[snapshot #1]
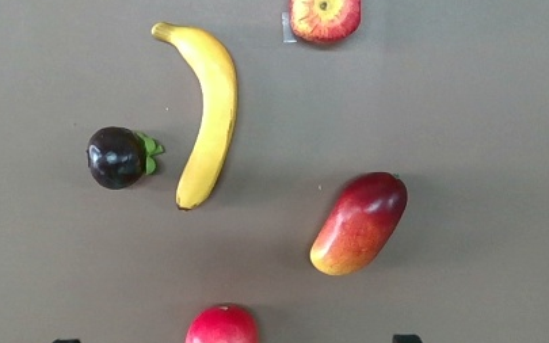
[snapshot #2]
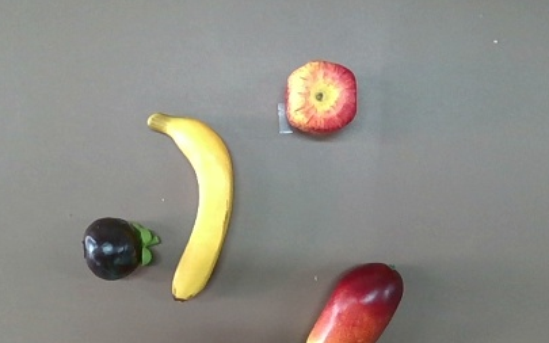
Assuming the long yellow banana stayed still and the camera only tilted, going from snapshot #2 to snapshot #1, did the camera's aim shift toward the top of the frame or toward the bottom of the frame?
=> toward the bottom of the frame
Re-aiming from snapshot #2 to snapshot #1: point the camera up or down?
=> down
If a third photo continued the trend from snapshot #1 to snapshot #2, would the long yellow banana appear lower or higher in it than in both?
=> lower
